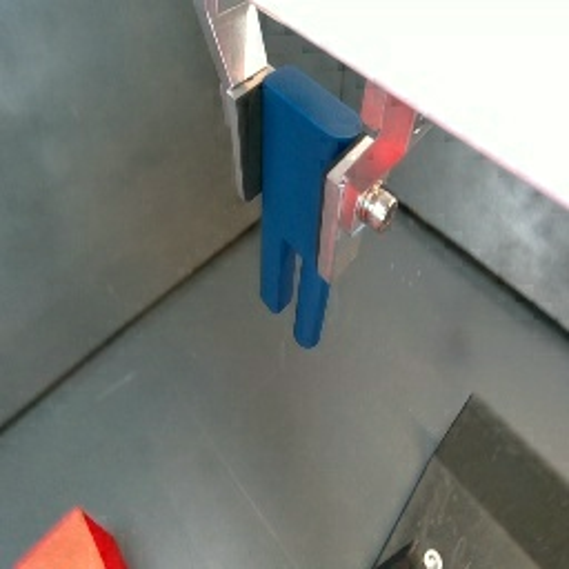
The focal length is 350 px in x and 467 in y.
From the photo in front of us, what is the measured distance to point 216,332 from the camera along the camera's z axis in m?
0.277

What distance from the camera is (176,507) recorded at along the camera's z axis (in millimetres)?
214

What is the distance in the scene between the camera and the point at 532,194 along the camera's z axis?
0.969 feet

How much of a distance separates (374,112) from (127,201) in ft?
0.713

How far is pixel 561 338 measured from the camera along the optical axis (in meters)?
0.287

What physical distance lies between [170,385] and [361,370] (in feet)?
0.471

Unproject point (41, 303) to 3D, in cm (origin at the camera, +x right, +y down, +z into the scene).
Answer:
(-16.3, 1.0, 23.7)

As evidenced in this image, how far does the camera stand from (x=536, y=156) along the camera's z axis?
0.061m

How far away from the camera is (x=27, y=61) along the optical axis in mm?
229

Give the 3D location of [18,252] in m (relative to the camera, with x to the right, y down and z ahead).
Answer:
(-0.173, -0.016, 0.229)

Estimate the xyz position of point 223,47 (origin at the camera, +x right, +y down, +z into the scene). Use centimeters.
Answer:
(-1.8, -6.0, 11.6)

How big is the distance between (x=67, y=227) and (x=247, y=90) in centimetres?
18.5

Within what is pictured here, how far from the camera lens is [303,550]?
0.206m

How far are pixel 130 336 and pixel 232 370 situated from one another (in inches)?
3.32

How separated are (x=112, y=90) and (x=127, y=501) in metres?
0.217

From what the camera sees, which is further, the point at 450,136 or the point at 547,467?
the point at 450,136

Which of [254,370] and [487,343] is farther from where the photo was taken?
[487,343]

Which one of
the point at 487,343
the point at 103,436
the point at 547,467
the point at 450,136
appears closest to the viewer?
the point at 547,467

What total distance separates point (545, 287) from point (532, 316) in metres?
0.021

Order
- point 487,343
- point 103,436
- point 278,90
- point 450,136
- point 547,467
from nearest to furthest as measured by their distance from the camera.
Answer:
point 278,90 → point 547,467 → point 103,436 → point 487,343 → point 450,136

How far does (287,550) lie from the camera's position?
0.675 feet

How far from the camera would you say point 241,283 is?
301mm

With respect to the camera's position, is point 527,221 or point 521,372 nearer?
point 521,372
